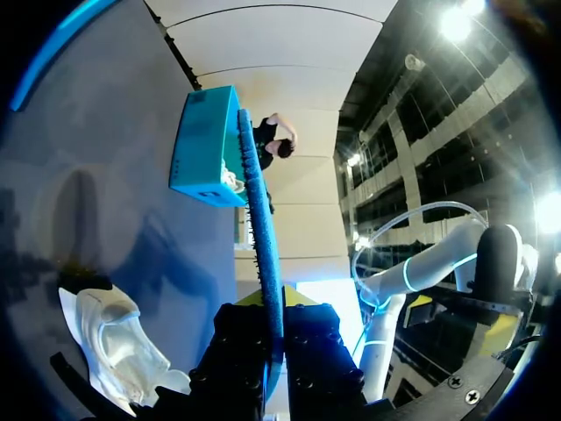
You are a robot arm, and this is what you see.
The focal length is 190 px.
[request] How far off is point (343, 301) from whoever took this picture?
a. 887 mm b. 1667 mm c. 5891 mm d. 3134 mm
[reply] b. 1667 mm
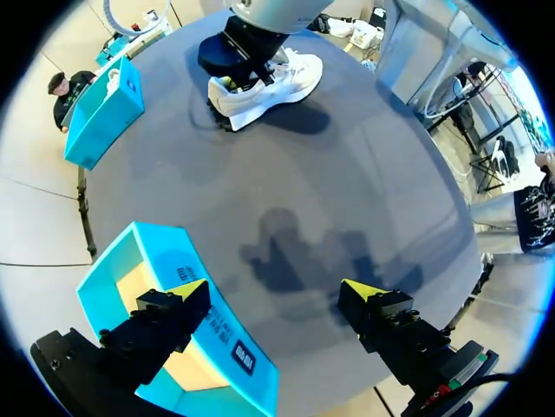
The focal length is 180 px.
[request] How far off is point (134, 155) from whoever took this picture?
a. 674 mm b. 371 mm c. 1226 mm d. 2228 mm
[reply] b. 371 mm
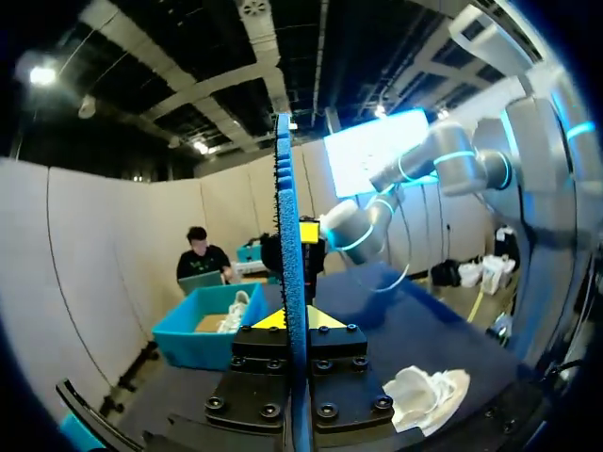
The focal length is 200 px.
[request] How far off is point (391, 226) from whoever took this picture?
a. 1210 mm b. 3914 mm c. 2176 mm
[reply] c. 2176 mm
